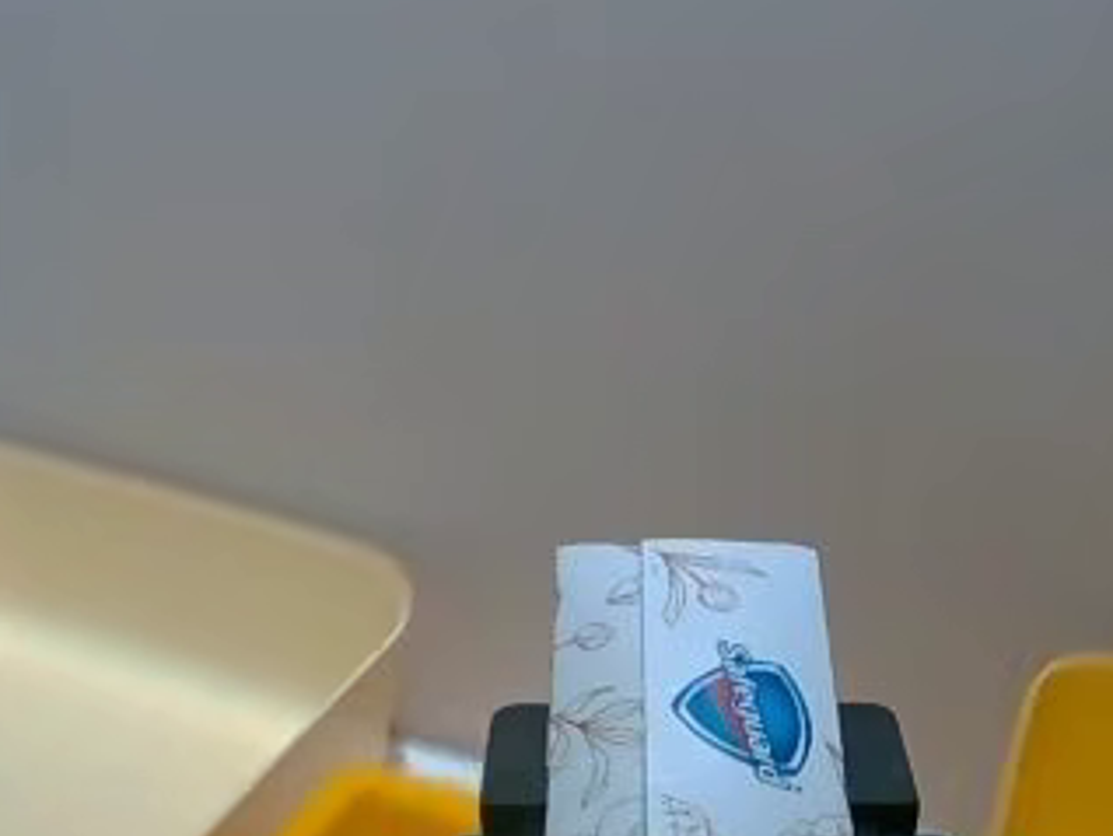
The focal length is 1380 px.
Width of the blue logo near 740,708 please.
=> 14 millimetres
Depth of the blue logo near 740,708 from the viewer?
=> 159 millimetres
